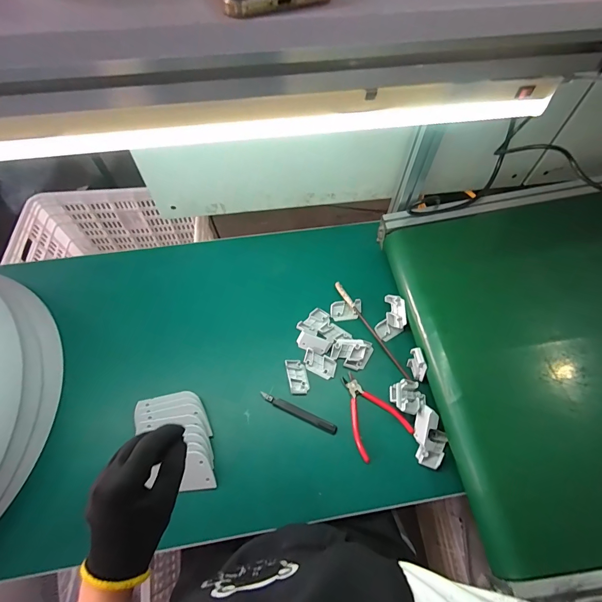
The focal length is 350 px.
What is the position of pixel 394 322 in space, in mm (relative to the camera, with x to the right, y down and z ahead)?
(191, 45, 708)

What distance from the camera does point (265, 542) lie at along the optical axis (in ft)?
1.67

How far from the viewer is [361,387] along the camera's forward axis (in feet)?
2.13

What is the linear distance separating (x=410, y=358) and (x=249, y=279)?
1.417ft

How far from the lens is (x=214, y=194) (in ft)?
2.47

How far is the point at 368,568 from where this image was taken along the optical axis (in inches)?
11.74

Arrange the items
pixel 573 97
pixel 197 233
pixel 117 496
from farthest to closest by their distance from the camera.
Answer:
pixel 197 233, pixel 573 97, pixel 117 496

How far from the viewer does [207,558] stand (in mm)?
522

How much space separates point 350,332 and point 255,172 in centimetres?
39.1

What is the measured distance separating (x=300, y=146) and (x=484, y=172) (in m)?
0.44

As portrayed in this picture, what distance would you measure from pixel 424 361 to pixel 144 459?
18.55 inches

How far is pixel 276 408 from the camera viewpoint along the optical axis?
637mm

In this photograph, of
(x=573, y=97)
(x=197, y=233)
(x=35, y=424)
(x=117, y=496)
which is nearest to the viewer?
(x=117, y=496)

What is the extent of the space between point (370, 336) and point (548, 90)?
1.571ft

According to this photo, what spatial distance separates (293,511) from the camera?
1.888 feet

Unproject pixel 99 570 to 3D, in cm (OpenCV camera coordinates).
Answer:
(-18.4, 24.7, 31.7)

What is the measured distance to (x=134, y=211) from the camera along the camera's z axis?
1.19m

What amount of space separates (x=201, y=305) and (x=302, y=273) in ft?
0.87

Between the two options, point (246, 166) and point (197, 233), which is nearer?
point (246, 166)

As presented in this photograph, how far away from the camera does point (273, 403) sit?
2.101 feet

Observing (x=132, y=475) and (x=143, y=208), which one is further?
(x=143, y=208)

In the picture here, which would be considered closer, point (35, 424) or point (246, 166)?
point (35, 424)

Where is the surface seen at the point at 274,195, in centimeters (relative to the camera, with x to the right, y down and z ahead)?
(-5.9, -24.0, 78.8)
